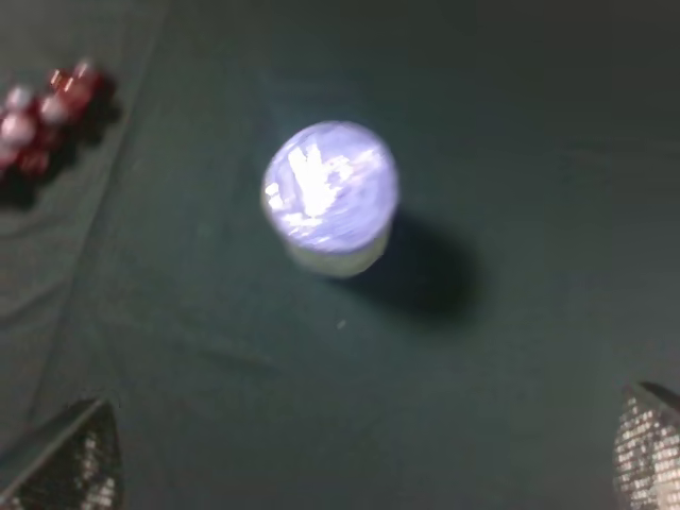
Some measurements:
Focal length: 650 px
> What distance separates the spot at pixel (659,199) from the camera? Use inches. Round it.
It's about 17 in away.
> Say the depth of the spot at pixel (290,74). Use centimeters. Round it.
Close to 44 cm.
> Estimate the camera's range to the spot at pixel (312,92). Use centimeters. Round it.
44 cm, roughly.
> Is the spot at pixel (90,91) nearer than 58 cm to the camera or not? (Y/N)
Y
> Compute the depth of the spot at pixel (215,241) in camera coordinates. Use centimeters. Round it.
Somewhere near 42 cm.
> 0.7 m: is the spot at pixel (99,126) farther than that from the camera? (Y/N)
N
